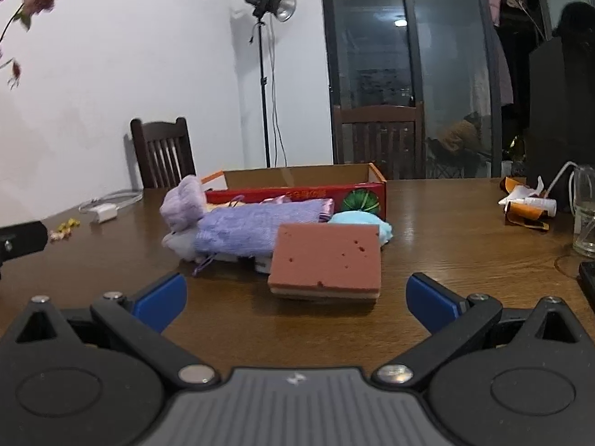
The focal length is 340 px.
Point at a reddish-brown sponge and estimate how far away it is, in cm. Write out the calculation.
Position in the image: (326, 261)
Opposite edges: (272, 258), (381, 263)
Apparent size = sqrt((381 - 272)**2 + (263 - 258)**2) = 109 px
Actual size ~ 9.8 cm
Distance = focal length * actual size / apparent size = 340 * 9.8 / 109 = 30.6 cm
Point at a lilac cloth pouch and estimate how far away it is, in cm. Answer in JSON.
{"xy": [260, 227], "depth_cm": 36.3}
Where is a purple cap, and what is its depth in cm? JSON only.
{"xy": [183, 218], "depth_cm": 38.6}
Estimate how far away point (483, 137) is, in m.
2.066
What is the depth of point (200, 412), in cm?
4.5
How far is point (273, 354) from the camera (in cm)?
23.2
